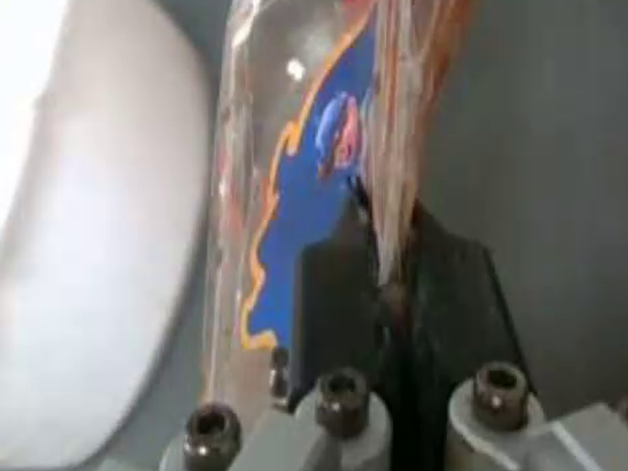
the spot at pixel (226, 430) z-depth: 9cm
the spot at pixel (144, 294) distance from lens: 28cm
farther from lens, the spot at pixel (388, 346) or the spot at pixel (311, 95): the spot at pixel (311, 95)
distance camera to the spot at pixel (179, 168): 29cm
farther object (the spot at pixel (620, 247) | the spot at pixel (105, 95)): the spot at pixel (105, 95)
